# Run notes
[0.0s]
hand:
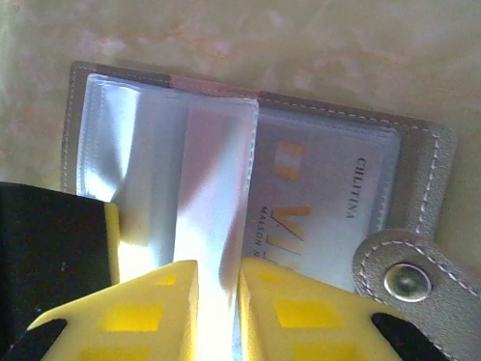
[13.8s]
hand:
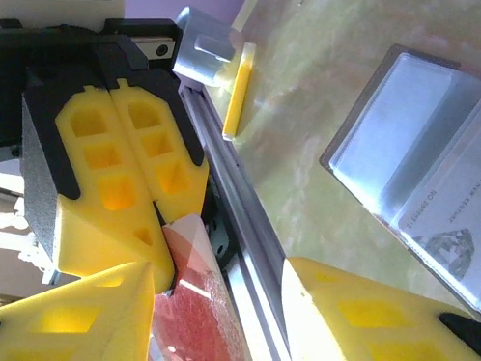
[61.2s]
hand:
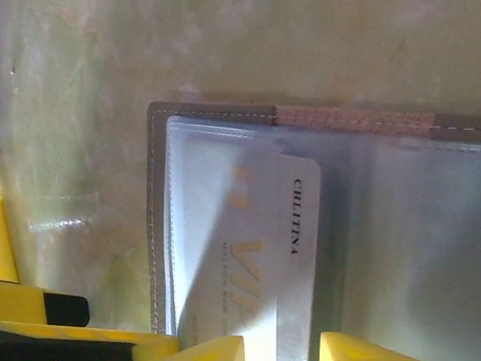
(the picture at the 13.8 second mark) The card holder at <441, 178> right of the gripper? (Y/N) Y
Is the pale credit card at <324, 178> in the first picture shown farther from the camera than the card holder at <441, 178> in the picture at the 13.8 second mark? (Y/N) N
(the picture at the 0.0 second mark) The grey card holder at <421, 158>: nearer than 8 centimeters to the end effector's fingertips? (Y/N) Y
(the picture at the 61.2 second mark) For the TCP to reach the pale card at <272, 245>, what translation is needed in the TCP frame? Left: 0.2 centimeters / up: 1.5 centimeters / forward: 2.1 centimeters
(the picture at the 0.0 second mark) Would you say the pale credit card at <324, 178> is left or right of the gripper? Right
